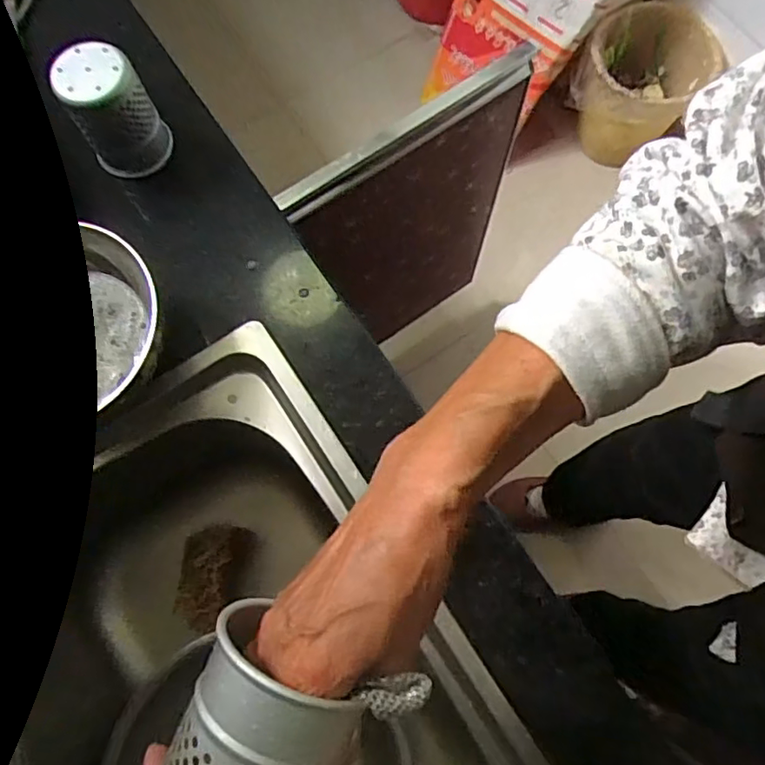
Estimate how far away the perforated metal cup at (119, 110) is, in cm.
53.1
